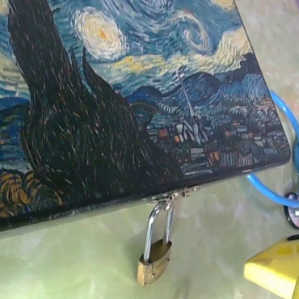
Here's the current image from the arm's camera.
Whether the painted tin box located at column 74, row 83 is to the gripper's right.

No.

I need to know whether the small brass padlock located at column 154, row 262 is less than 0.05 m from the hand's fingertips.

No.

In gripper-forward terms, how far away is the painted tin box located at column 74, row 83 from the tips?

Roughly 0.082 m ahead of the tips.

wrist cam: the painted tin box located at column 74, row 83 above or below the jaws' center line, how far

0.035 m up.

